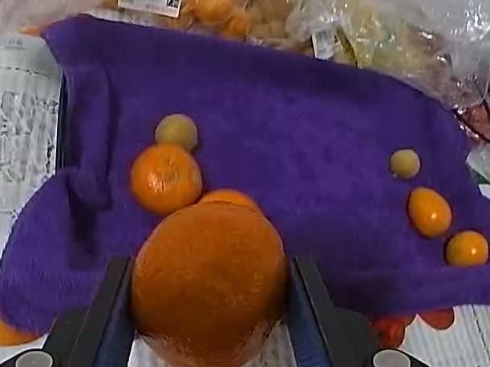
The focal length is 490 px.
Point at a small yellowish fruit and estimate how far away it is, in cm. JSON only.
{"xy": [177, 131], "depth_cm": 31.6}
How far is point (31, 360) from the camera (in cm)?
7.6
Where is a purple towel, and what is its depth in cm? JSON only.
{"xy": [300, 134], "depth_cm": 38.7}
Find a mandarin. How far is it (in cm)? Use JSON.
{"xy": [165, 179], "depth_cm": 27.7}
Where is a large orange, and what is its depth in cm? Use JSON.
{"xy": [209, 288], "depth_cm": 10.1}
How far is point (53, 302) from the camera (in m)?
0.218
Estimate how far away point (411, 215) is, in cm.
35.7
